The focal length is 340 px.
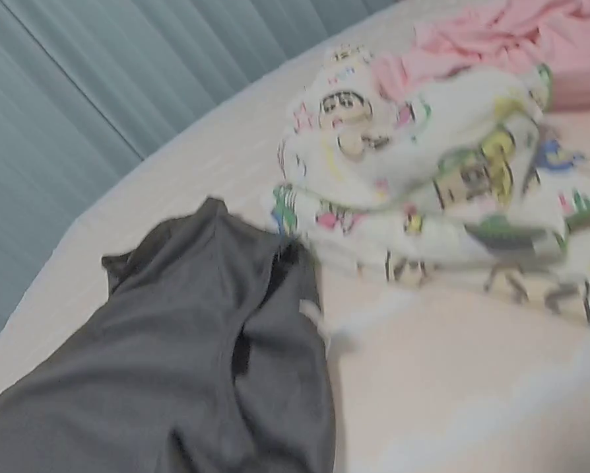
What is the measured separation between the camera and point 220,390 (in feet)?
0.571

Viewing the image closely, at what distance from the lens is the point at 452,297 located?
0.519 ft

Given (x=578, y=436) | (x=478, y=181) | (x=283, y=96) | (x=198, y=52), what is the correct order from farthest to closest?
(x=198, y=52), (x=283, y=96), (x=478, y=181), (x=578, y=436)

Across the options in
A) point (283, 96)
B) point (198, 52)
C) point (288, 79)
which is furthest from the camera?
point (198, 52)

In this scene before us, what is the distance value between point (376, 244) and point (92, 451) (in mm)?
239

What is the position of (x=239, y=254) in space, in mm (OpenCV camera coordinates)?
(-42, 13, 262)

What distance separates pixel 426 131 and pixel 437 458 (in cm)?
14.4

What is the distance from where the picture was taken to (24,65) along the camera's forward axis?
4.043 feet

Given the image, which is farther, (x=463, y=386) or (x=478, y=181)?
(x=478, y=181)

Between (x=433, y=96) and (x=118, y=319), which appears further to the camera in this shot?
(x=118, y=319)

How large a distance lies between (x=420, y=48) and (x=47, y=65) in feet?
5.404

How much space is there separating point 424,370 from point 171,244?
0.873ft

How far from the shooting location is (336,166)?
0.210m

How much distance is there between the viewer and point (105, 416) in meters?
0.210

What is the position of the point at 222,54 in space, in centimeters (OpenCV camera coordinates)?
(-29.7, -78.7, 141.7)

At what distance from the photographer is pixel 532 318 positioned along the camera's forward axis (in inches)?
5.08

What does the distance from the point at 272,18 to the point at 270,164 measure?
1.277 metres

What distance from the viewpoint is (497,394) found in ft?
0.369

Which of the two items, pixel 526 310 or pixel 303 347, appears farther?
pixel 303 347

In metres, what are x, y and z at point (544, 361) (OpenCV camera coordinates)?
(0.100, 0.043, 0.112)

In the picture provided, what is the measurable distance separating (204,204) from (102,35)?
1437 millimetres

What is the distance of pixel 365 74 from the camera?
11.24 inches

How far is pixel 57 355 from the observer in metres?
0.338
